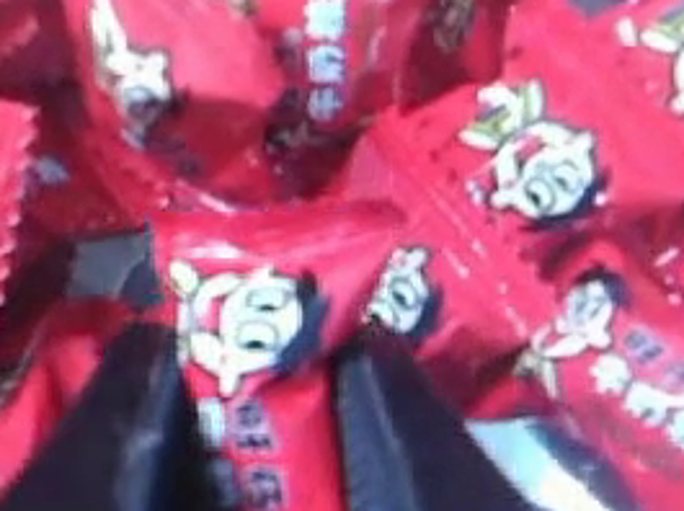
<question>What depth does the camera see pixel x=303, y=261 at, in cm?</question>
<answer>About 10.0 cm</answer>
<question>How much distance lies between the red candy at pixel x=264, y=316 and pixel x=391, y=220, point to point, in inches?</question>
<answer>About 0.5 in</answer>
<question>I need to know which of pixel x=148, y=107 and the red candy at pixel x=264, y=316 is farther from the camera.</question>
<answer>Pixel x=148, y=107</answer>
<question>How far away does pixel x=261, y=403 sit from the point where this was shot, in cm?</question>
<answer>About 10.2 cm</answer>
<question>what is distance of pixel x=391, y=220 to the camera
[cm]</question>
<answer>About 10.4 cm</answer>
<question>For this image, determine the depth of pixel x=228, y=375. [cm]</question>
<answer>About 10.1 cm</answer>
